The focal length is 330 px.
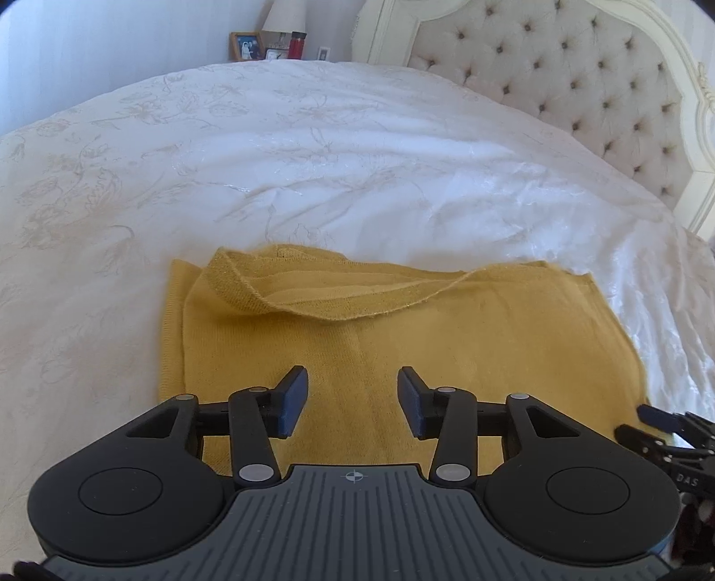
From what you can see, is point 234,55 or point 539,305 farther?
point 234,55

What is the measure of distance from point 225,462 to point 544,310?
277 millimetres

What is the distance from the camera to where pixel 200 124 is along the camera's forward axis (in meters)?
0.358

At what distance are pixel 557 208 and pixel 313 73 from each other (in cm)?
60.8

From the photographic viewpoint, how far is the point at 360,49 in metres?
1.159

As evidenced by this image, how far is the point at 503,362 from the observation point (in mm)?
218

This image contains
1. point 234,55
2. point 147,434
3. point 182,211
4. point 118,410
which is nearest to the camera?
point 147,434

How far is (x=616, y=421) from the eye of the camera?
19.3 centimetres

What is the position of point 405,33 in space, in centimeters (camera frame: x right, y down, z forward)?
(21.4, -109.2, 103.9)

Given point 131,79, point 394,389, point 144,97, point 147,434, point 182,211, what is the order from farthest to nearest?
point 131,79, point 144,97, point 182,211, point 394,389, point 147,434

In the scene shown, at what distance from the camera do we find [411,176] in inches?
14.76

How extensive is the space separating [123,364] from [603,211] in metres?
0.779

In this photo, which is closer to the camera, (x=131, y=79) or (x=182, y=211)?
(x=182, y=211)

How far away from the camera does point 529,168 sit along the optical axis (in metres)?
0.526

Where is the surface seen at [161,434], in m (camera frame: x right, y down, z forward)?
(-0.055, 0.039, 0.077)

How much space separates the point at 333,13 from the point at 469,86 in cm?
75.9

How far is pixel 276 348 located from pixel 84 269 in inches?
6.28

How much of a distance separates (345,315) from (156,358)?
0.113m

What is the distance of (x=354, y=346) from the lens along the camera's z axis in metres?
0.198

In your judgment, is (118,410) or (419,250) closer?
(118,410)

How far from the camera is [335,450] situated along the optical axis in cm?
15.1

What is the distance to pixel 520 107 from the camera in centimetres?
101.6

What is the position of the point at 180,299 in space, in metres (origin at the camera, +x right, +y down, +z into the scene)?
(-0.106, 0.001, 0.185)
